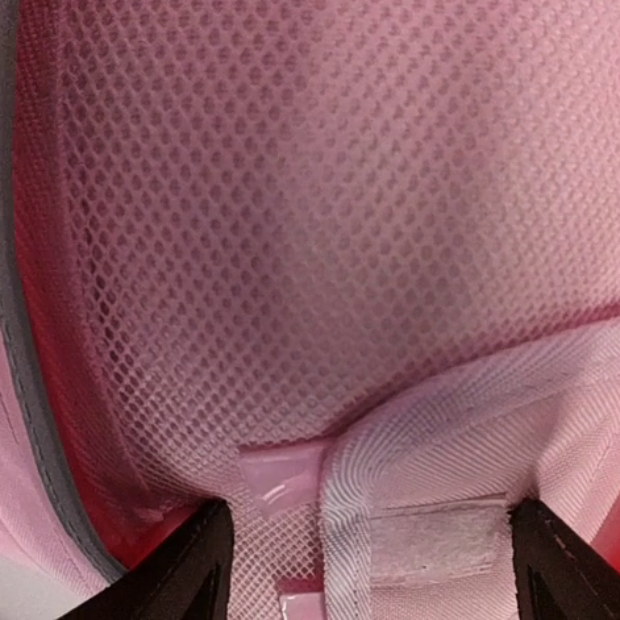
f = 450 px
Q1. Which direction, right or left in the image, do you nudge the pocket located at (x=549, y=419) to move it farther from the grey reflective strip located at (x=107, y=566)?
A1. Right.

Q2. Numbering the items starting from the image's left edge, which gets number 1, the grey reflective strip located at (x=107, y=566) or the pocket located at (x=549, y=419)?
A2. The grey reflective strip.

